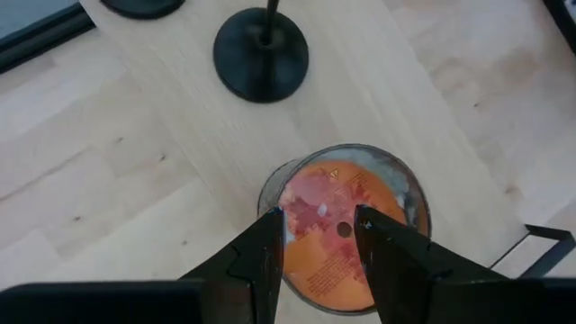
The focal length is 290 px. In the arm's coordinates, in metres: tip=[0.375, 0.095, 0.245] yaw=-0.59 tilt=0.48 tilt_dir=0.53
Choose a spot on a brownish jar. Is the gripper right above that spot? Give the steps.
Brownish jar: at (342, 235)
Going straight down, the gripper lands at: (303, 211)
Gap right in the image ≈ 0.017 m
Gap up in the image ≈ -0.011 m
Image right, in the arm's axes = (cos(yaw), sin(yaw)) = (cos(-0.59), sin(-0.59)) = (0.831, -0.556)
Image up, in the arm's axes = (-sin(yaw), cos(yaw)) = (0.556, 0.831)
Move = gap right · image right + gap up · image up = 0.017 · (0.831, -0.556) + (-0.011) · (0.556, 0.831) = (0.008, -0.019) m
Goal = tip + move = (0.375, 0.095) + (0.008, -0.019) = (0.383, 0.076) m
Length of the move = √(0.008² + (-0.019)²) = 0.021 m
Lined up (within 0.02 m)? 0.021 ≥ 0.02, so no
